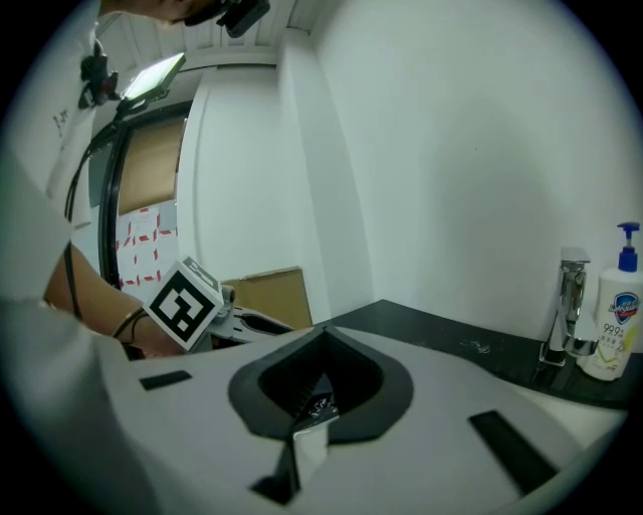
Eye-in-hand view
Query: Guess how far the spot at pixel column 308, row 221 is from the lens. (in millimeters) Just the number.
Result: 572
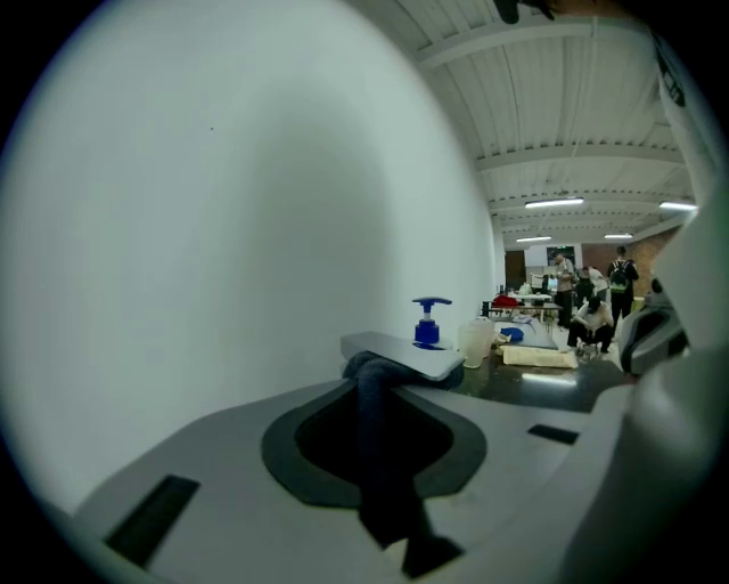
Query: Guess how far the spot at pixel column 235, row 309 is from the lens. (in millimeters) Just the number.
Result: 124
